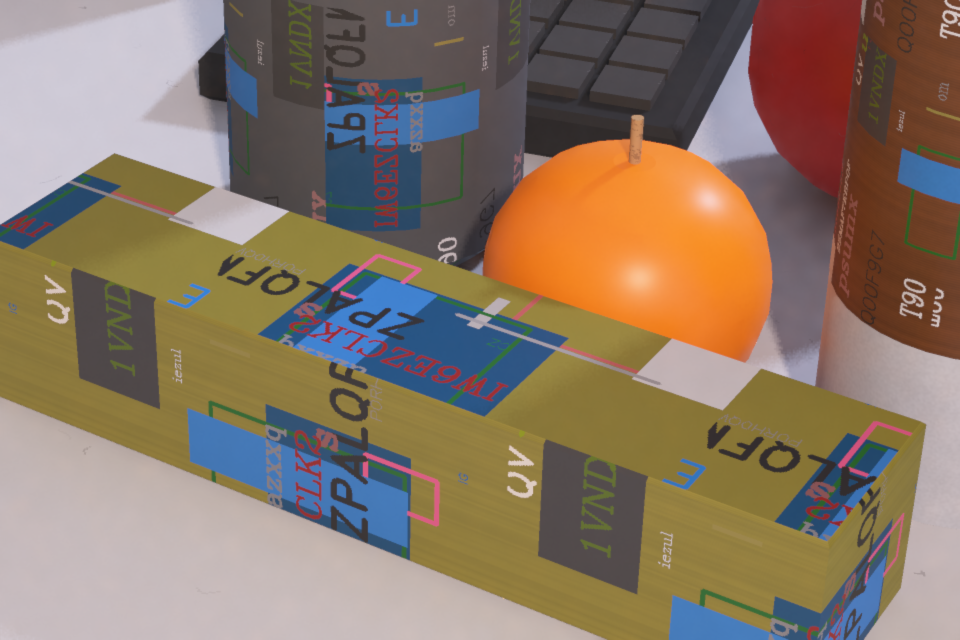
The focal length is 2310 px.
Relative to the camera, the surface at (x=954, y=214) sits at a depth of 17.0 in.
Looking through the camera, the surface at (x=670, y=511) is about 16.2 in away.
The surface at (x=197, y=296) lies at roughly 18.0 in from the camera.
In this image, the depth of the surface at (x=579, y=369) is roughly 17.3 in.
